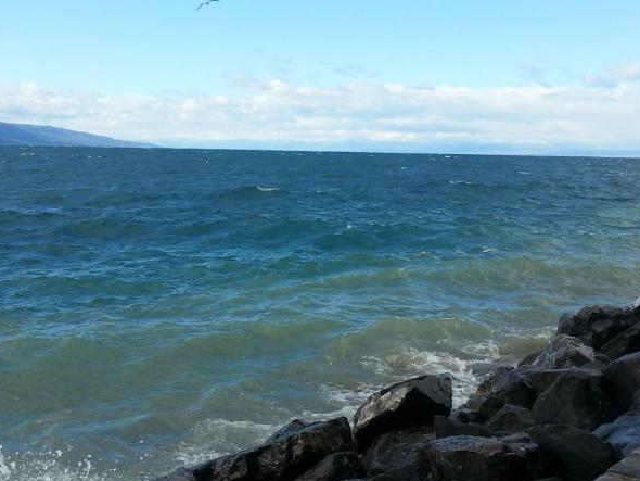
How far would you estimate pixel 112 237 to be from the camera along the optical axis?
2135 cm

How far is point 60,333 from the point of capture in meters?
11.1

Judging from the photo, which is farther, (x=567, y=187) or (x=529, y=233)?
(x=567, y=187)

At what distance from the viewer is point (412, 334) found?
11516mm

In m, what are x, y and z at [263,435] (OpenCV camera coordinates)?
(-0.57, 1.95, 7.56)

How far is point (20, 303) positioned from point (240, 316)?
13.3 ft

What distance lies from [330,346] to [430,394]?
4.40 m

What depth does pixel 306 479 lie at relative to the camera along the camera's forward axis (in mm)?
5456

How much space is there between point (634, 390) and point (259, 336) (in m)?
6.23

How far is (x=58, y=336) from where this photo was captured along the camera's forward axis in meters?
11.0

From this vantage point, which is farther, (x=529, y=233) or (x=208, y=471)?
(x=529, y=233)

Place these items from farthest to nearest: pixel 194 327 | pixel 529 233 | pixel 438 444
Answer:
1. pixel 529 233
2. pixel 194 327
3. pixel 438 444

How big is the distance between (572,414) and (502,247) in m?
15.1

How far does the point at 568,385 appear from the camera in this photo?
6075mm

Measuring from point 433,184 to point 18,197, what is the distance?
2633 cm

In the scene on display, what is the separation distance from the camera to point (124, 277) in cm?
1550

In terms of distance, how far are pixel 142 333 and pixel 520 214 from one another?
21.6 meters

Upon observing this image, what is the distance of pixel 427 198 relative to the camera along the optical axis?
123 feet

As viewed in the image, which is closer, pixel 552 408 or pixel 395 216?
pixel 552 408

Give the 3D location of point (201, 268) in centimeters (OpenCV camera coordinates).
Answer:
(-263, 62, 1665)

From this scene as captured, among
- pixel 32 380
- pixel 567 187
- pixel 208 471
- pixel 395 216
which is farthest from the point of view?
pixel 567 187

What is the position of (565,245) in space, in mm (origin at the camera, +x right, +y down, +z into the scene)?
(6791, 148, 21131)

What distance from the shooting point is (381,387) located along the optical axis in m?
9.17
